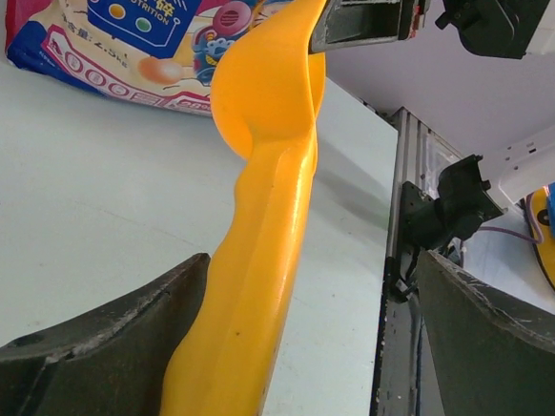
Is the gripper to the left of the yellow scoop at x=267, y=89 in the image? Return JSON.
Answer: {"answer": false}
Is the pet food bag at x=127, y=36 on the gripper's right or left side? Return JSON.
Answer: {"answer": "left"}
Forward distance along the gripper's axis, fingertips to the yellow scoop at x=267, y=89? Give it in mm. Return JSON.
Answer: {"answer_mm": 48}
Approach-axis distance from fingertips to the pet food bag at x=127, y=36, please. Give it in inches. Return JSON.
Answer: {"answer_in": 9.4}
